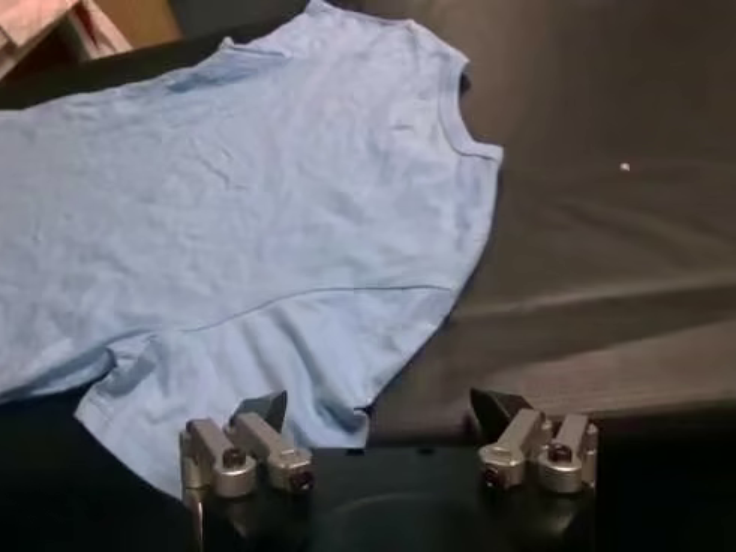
The T-shirt seen at column 206, row 227 appears at a camera distance of 14.3 in.
In camera coordinates, pixel column 585, row 387 has a depth of 9.3 in.
The Euclidean distance from pixel column 582, row 251 to the T-shirt seen at column 206, row 227 measures 10.1 in.
The distance from the camera to pixel column 381, row 254 is 12.4 in.
Pixel column 582, row 251 sits 11.6 in from the camera.
